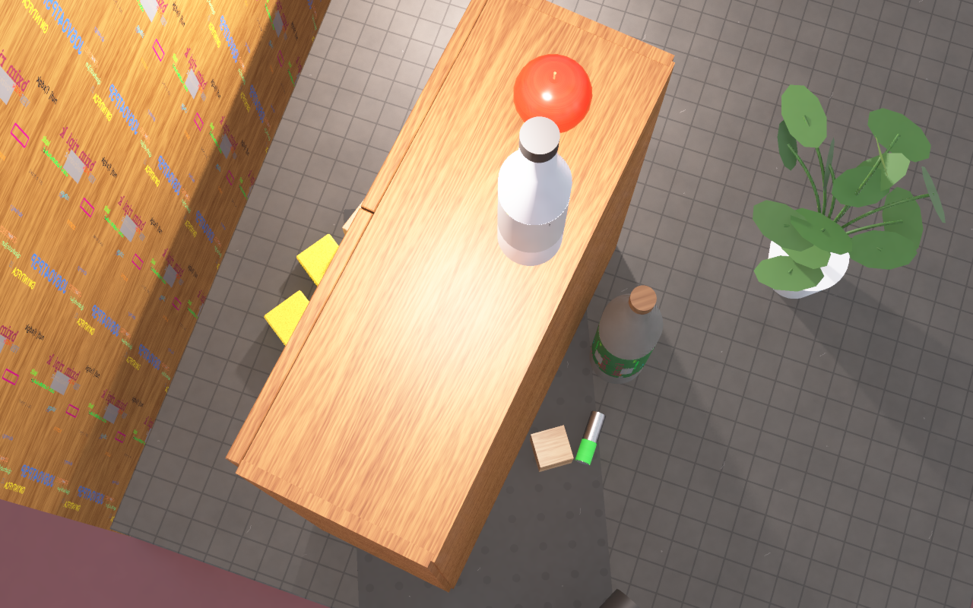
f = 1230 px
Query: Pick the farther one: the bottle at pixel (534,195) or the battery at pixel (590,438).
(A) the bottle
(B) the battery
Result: B
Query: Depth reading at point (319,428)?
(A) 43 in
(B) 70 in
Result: A
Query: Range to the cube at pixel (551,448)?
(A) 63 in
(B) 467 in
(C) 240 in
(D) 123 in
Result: A
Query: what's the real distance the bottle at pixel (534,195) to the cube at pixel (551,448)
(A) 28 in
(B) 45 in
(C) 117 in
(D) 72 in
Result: A
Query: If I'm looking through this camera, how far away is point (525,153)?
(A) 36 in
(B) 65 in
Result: A
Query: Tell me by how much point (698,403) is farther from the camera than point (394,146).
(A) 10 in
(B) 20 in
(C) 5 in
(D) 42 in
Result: B
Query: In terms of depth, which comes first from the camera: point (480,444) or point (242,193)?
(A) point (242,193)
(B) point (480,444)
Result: B
